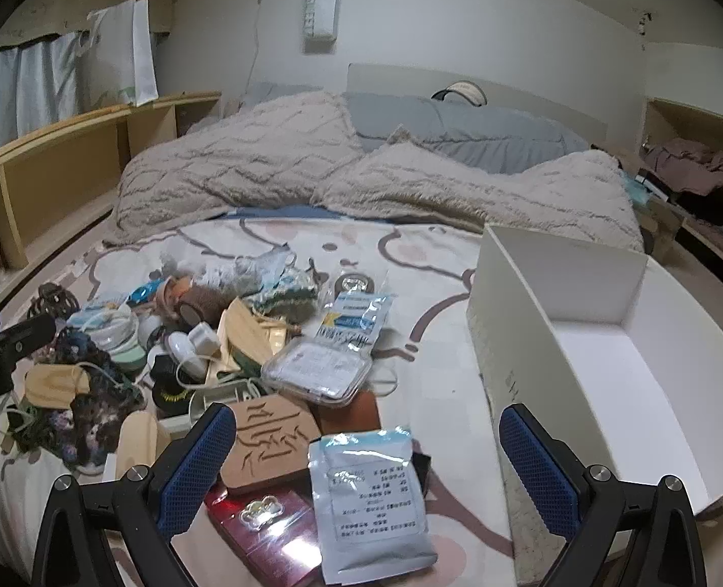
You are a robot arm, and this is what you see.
Q: Which is at less depth: point x=173, y=168 or point x=536, y=133?
A: That would be point x=173, y=168.
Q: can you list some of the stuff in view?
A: pillows, silver packet, clear plastic case, wooden pieces, white bin
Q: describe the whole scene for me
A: a jumbled heap of small items, including wooden pieces, packets and a cable, sits on a patterned sheet on a bed. a big white open box stands on the right, and textured beige pillows or cushions are piled at the back. two gripper fingers with blue pads reach in from the bottom of the view.
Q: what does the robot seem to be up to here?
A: it looks like it's picking items from a messy pile, maybe to put them in the empty white box.
Q: Where along the depth axis is point x=517, y=499, counting from the camera?
A: Maybe 15.5 centimeters.
Q: distance camera the bed at x=431, y=282
A: 41.3 centimeters or so.
Q: Range to point x=444, y=402?
A: It's about 25.2 centimeters away.
